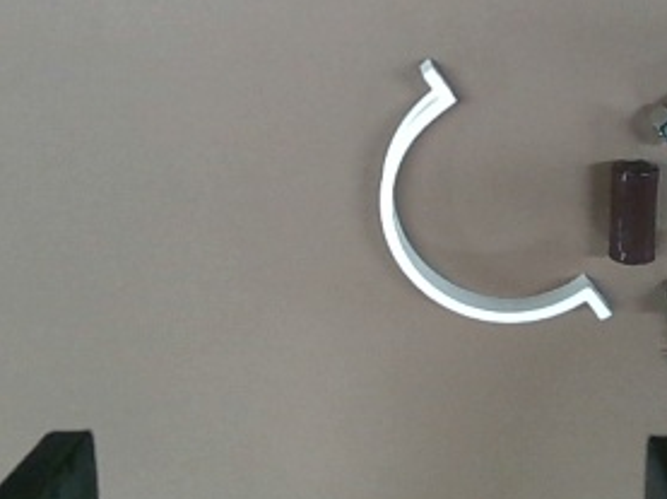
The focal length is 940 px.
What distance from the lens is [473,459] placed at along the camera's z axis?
664 millimetres

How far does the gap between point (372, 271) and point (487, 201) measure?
8.9 centimetres

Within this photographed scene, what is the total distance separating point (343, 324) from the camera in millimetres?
637

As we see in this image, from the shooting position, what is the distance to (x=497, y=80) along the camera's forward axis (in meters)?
0.567

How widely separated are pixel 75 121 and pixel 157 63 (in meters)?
0.066

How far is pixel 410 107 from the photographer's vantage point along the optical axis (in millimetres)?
578

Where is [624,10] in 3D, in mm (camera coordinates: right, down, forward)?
(177, -145, 543)

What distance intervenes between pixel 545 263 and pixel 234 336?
213mm

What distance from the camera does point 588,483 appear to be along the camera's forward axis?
0.663 meters

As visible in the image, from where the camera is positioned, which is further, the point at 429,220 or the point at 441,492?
the point at 441,492

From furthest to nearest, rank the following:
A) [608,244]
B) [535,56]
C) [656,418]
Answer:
[656,418], [608,244], [535,56]

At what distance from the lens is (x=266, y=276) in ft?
2.065

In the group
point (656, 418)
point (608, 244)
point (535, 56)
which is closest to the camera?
point (535, 56)

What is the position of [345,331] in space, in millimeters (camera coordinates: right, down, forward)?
(9, 53, 638)

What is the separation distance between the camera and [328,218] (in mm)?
610

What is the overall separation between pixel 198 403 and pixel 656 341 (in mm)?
314

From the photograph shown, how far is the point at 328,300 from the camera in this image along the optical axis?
2.070 ft

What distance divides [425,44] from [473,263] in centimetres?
14.8

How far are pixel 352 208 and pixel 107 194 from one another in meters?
0.159

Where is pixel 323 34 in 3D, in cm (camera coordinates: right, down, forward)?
(-0.6, -13.2, 56.8)

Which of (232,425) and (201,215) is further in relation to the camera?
(232,425)

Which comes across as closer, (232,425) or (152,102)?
(152,102)

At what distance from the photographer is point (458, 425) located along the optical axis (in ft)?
2.151
